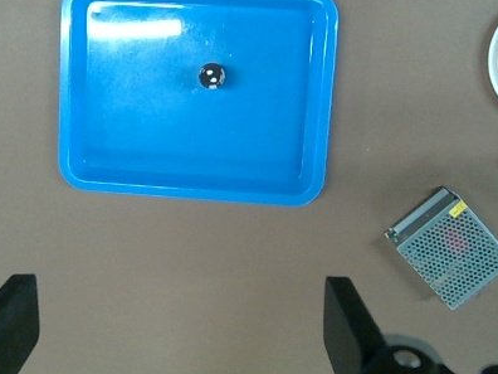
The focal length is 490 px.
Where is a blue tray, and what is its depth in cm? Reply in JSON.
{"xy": [88, 101], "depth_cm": 63.2}
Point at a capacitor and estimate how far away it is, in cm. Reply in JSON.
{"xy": [213, 73], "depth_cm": 57.3}
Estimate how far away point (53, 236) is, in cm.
65.8
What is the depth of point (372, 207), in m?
0.631
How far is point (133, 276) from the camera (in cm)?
65.9
